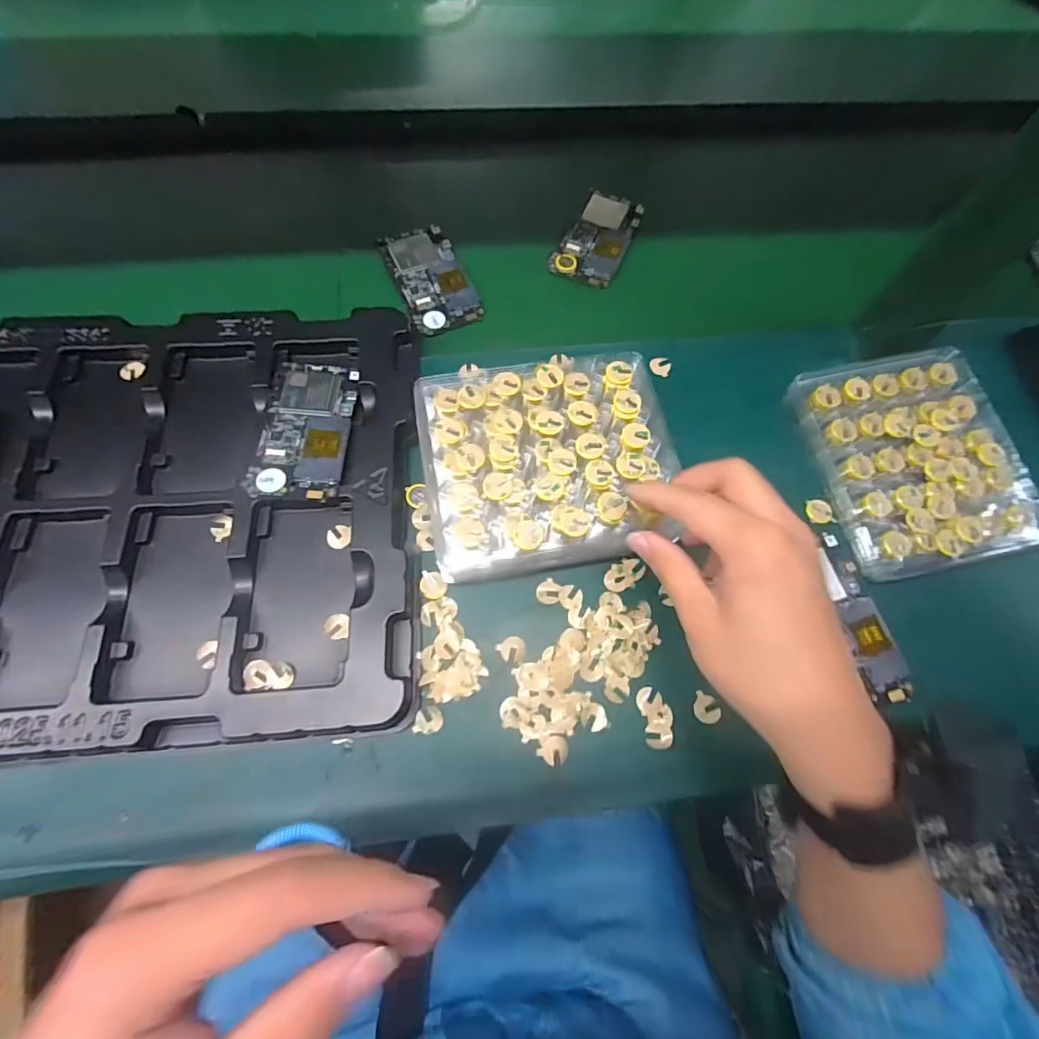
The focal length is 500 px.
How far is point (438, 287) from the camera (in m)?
0.472
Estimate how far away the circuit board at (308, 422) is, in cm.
38.4
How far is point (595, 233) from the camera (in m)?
0.503
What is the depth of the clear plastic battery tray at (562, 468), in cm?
36.5
